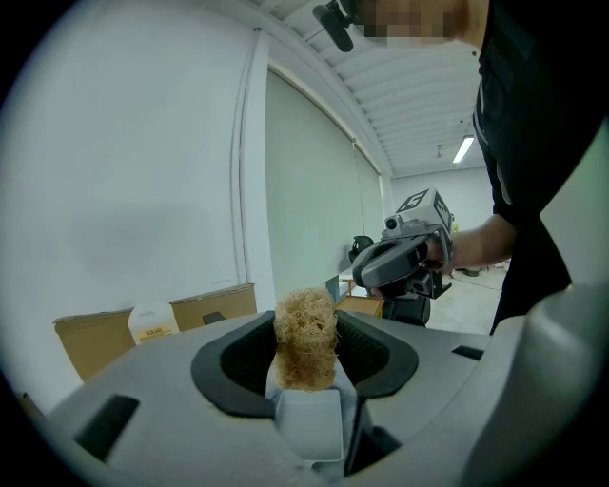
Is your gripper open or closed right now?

My gripper is partly closed, with its jaws around a tan, fibrous object.

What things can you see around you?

I can see a tan fibrous object between my jaws, a person holding a grey handheld gripper device, brown cardboard, white walls and a ceiling light.

At what distance from the camera does the spot at column 374, row 206 appear?

around 249.4 centimeters

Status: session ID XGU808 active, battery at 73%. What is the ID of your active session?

The active session ID is XGU808.

How far back from the lens is the scrubber at column 305, row 341?

around 7.8 centimeters

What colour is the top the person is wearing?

The person's top is black.

Estimate depth: the spot at column 319, row 146.

around 122.8 centimeters

